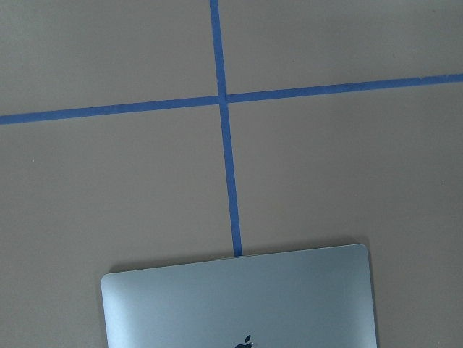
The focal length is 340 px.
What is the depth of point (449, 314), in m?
0.402
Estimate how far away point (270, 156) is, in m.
0.393
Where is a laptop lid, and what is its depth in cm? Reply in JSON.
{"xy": [299, 299], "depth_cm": 38.6}
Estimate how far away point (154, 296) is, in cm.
38.0
